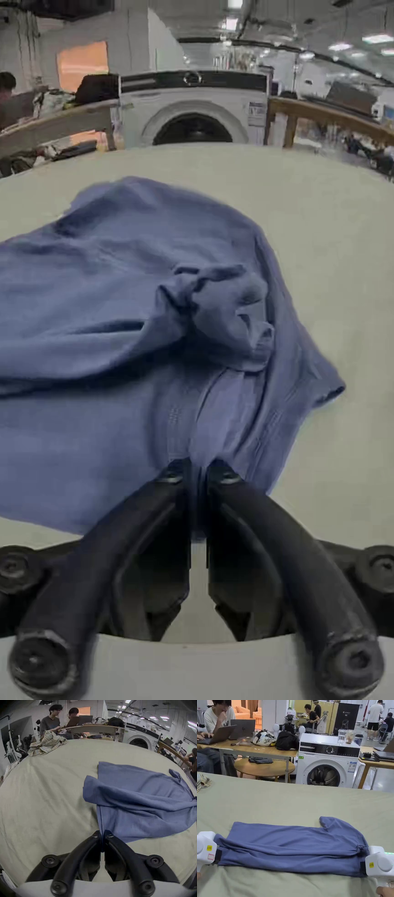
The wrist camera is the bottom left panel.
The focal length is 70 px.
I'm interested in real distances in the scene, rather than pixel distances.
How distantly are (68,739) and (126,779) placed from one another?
4.546 feet

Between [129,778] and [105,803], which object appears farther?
[129,778]

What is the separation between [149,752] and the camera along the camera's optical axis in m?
0.525

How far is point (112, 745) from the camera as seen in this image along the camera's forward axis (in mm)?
472

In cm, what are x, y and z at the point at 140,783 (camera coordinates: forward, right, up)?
(20.0, 12.9, 4.8)

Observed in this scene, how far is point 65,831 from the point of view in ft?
0.432

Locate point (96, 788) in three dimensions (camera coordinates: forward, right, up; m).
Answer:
(0.160, -0.004, 0.023)

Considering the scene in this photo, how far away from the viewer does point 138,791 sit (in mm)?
181

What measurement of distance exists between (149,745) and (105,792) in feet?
4.299

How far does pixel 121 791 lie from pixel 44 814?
190mm

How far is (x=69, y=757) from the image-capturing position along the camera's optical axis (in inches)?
11.94

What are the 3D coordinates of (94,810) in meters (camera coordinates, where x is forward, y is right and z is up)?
(0.159, -0.008, -0.026)

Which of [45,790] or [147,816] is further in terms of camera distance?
[45,790]

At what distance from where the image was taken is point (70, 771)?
0.235m

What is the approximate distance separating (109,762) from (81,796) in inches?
8.18

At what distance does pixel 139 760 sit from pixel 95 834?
0.425m

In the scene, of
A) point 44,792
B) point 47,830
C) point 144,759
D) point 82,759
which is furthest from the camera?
point 144,759

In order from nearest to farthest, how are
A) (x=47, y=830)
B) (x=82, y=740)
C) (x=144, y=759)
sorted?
(x=47, y=830) < (x=144, y=759) < (x=82, y=740)

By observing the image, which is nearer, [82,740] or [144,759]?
[144,759]

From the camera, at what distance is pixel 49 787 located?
0.193m

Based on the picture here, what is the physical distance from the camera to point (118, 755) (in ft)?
1.125

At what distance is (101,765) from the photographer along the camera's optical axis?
0.251 metres

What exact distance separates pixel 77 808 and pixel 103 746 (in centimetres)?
48.0
